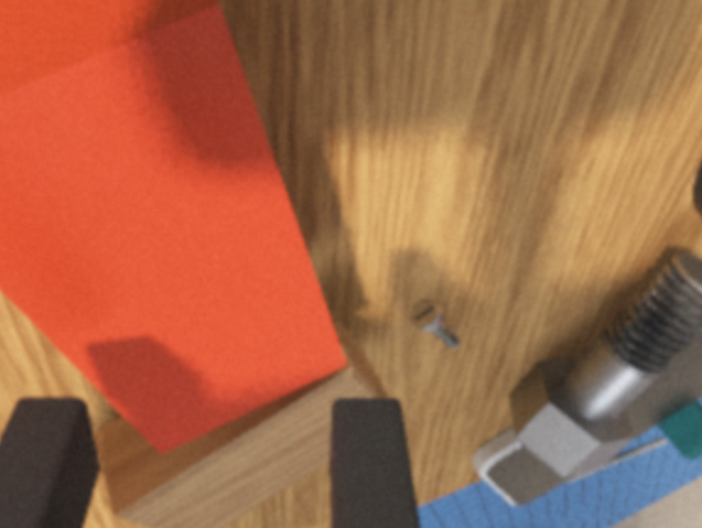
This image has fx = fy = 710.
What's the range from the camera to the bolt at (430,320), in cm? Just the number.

17.3

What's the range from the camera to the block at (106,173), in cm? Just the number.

7.9

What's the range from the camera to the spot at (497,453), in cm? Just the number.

26.2

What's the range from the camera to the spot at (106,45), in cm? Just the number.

6.9

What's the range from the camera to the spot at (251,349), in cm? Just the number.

11.5

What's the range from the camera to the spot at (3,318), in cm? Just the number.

12.3

